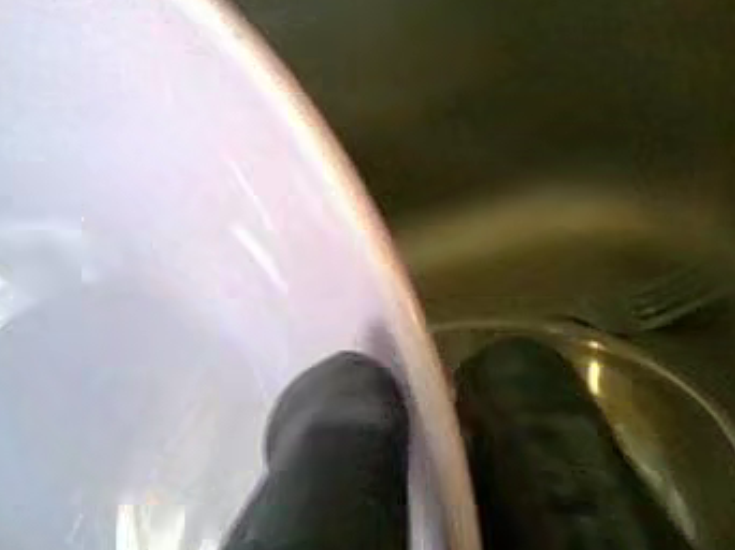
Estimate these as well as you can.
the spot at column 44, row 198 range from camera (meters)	0.120
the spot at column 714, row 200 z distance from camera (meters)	0.329
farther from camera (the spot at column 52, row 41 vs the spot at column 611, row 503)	spot at column 52, row 41
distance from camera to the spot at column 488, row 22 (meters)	0.302
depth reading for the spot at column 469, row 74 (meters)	0.314
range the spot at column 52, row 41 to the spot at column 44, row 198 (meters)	0.024
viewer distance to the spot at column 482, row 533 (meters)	0.070
